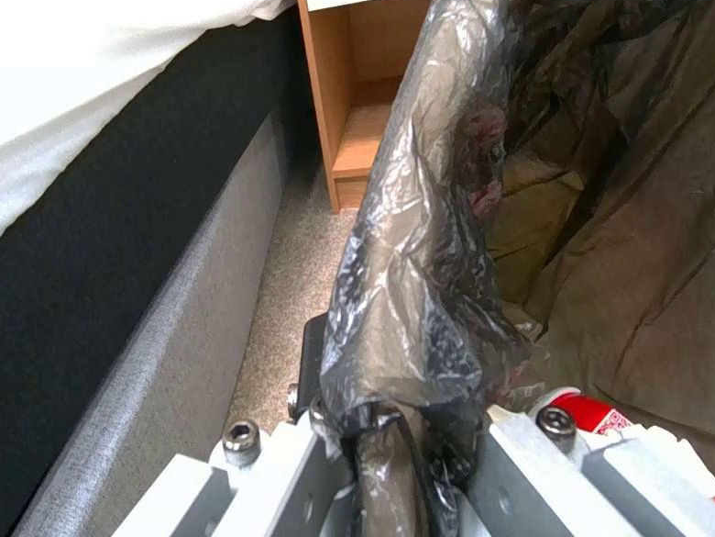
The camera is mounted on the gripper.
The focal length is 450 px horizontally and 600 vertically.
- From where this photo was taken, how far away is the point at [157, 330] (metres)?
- About 0.366 metres from the camera.
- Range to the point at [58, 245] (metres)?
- Somewhere near 0.280 metres.
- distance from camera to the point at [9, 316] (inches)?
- Maybe 9.7 inches.
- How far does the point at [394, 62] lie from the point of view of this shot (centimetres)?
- Somewhere near 94.8 centimetres.
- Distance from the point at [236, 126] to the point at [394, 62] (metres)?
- Just about 0.520 metres.
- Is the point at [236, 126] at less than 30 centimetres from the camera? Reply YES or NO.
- NO.
